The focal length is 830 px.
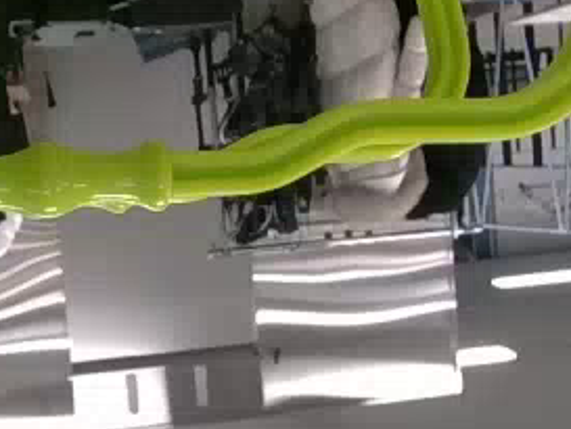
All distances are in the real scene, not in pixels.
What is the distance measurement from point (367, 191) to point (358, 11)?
0.76m

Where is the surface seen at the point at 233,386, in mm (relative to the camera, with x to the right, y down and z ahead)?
(-262, 834, 4020)

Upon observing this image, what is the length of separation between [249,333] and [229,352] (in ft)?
0.47

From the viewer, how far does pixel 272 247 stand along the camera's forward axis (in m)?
3.86

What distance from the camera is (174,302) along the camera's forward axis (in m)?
4.06

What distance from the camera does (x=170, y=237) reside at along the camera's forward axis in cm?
405.1

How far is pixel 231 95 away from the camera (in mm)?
3659

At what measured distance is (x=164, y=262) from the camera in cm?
404.7

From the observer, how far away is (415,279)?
4159mm

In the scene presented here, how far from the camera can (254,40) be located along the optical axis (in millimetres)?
3251

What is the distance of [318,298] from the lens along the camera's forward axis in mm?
4067

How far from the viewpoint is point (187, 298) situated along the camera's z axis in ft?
13.38

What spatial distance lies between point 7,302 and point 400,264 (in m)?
1.92

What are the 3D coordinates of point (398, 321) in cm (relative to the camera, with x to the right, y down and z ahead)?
(54.2, 52.6, 418.3)

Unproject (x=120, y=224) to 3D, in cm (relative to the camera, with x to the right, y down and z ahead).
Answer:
(-81.9, 5.2, 400.2)

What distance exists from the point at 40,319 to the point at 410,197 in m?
1.84

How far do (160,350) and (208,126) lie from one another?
1158 mm
